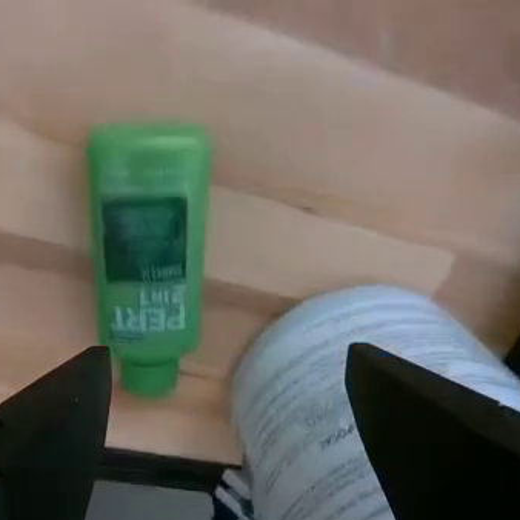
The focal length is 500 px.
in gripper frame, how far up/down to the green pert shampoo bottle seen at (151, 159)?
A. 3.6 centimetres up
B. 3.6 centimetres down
A. 3.6 centimetres up
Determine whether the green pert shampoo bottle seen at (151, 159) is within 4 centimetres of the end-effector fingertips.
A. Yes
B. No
B. No
